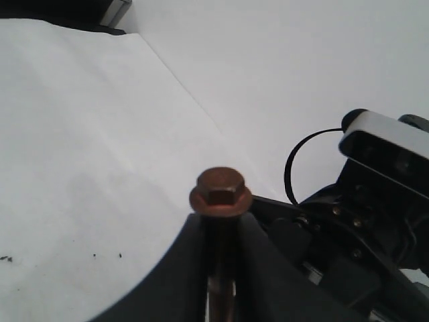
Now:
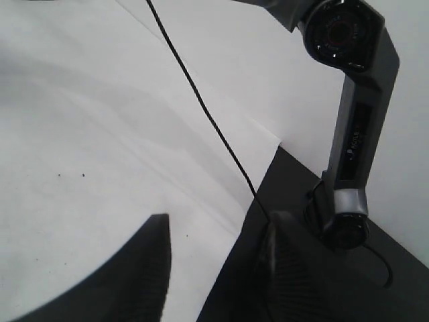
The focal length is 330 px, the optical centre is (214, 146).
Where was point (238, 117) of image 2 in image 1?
[262, 182]
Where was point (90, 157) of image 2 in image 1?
[127, 224]
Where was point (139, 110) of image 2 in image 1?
[173, 165]
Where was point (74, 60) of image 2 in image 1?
[107, 97]
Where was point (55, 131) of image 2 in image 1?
[88, 186]
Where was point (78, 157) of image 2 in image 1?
[114, 225]
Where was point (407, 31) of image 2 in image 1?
out of view
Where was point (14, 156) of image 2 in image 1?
[41, 220]
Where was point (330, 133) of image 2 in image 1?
hidden
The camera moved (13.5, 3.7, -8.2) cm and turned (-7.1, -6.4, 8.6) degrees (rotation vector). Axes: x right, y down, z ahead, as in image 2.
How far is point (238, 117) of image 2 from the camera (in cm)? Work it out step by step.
Same point in image 1: (262, 182)
Lens distortion: small
Without the rotation = (262, 182) rotated by (7.1, 6.4, -8.6) degrees = (302, 131)
Parallax in x = 302 - 238 = 64 px
Pixels from centre = 302 - 214 = 88 px
Depth = (focal length × move right - pixels from centre × move ahead) / parallax = (330 × 13.5 - 88 × (-8.2)) / 64 = (4455 - (-721.6)) / 64 = 5176.6 / 64 = 80.9 cm
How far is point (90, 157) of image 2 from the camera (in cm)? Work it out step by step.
Same point in image 1: (127, 224)
Lens distortion: small
Without the rotation = (127, 224) rotated by (7.1, 6.4, -8.6) degrees = (176, 190)
Parallax in x = 176 - 90 = 86 px
Pixels from centre = 176 - 214 = -38 px
Depth = (focal length × move right - pixels from centre × move ahead) / parallax = (330 × 13.5 - (-38) × (-8.2)) / 86 = (4455 - 311.6) / 86 = 4143.4 / 86 = 48.2 cm
